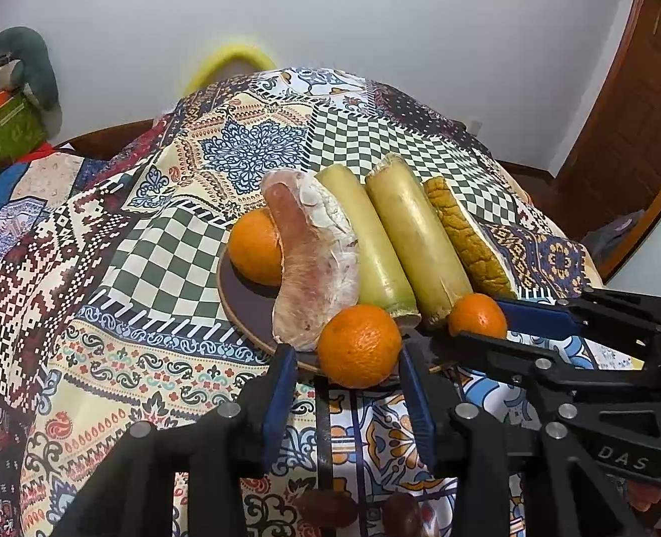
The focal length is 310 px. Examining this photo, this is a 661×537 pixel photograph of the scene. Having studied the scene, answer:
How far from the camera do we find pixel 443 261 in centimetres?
16.8

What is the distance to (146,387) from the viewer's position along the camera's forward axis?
132 millimetres

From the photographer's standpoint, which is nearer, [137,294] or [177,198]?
[137,294]

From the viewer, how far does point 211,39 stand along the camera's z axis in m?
0.895

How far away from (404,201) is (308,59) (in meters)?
1.222

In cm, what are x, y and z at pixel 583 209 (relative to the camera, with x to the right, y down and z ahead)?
(166.3, -40.3, 150.7)

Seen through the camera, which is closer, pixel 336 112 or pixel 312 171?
pixel 312 171

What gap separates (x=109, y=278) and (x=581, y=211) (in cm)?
229.2

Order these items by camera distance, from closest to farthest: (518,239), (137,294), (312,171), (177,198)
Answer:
1. (137,294)
2. (177,198)
3. (518,239)
4. (312,171)

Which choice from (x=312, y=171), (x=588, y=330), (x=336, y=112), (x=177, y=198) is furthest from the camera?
(x=336, y=112)

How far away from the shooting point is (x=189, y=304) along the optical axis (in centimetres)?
18.1

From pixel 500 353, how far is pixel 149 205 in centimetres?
28.3

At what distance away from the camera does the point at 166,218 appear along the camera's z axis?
0.206 meters

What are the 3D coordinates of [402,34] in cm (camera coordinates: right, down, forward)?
(29.2, -101.3, 102.1)

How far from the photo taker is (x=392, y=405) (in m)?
0.154

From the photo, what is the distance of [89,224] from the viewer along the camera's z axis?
0.201 m

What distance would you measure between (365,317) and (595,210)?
2.141 meters

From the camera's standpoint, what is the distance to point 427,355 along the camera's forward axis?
0.162 metres

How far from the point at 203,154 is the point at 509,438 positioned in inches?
13.70

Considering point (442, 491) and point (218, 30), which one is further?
point (218, 30)

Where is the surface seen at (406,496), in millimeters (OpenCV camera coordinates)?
(34, 107, 112)

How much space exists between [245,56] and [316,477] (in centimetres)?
133.2

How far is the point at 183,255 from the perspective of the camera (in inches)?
7.93
